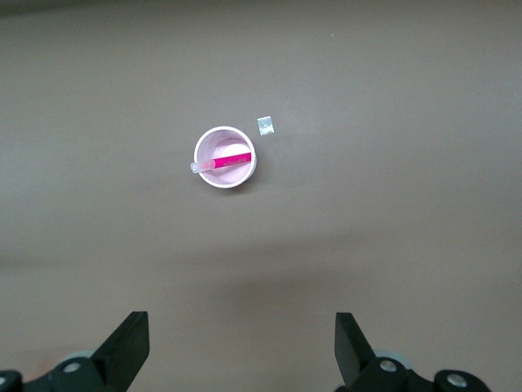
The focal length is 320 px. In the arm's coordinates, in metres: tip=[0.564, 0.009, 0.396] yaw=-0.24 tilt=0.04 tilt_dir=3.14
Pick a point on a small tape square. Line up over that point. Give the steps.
Small tape square: pixel (265, 127)
Spot straight below the gripper: (267, 212)
Error right in the picture: about -0.001 m
Error up in the picture: about 0.150 m
Picture right, in the arm's axes = (cos(yaw), sin(yaw)) = (cos(-0.24), sin(-0.24)) = (0.971, -0.238)
Picture up, in the arm's axes = (-sin(yaw), cos(yaw)) = (0.238, 0.971)
Move = error right * picture right + error up * picture up = -0.001 * (0.971, -0.238) + 0.150 * (0.238, 0.971) = (0.035, 0.146) m
Goal = tip + move = (0.564, 0.009) + (0.035, 0.146) = (0.599, 0.155) m
Distance to move = sqrt(0.035^2 + 0.146^2) = 0.150 m
Lined up before the move (within 0.02 m)? 0.150 >= 0.02, so no
